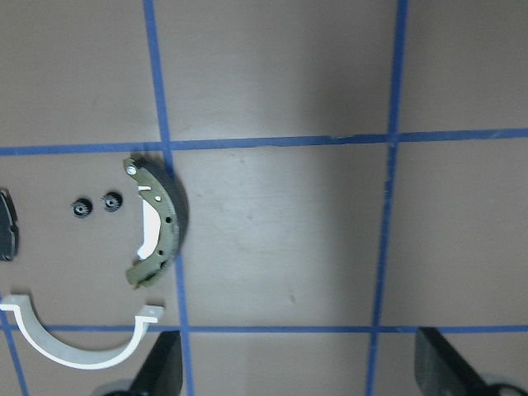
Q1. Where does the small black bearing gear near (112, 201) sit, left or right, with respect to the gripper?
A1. left

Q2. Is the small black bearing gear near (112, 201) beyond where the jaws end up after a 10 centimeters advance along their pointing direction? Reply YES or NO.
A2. YES

